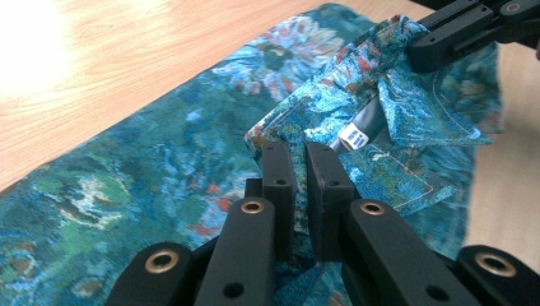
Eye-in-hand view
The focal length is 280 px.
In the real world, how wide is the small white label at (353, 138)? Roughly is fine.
12 mm
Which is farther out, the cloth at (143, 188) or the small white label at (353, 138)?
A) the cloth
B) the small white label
A)
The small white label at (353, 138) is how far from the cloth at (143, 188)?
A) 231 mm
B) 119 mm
B)
